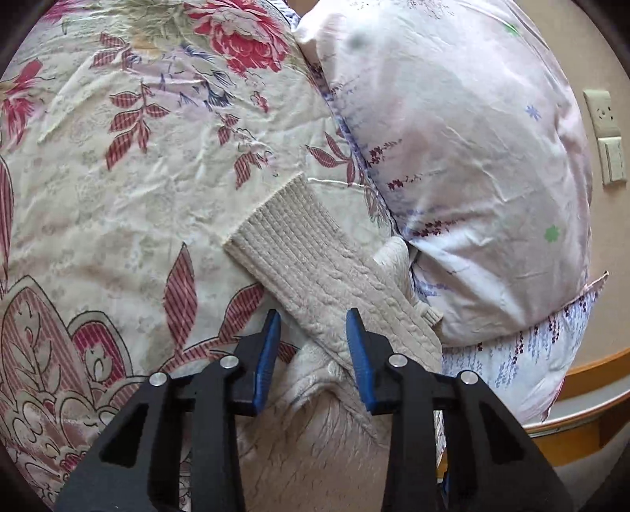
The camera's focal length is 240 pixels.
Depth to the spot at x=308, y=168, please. Approximately 17.4 centimetres
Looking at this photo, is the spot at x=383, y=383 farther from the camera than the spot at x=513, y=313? No
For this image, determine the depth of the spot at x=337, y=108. Approximately 22.0 centimetres
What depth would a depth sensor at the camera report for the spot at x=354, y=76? Approximately 18.3 centimetres
